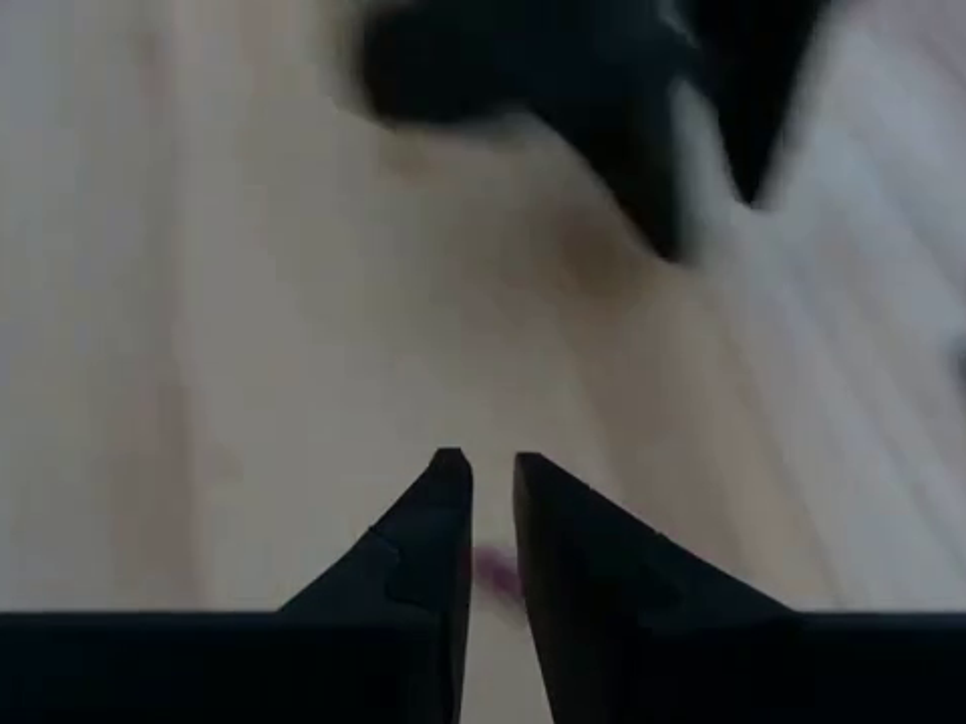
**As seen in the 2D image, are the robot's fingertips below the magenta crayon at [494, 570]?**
No.

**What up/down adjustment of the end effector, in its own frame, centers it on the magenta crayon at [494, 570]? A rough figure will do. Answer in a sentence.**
It's 5 cm down.

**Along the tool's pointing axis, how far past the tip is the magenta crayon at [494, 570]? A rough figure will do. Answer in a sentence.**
That'd be 4 cm.

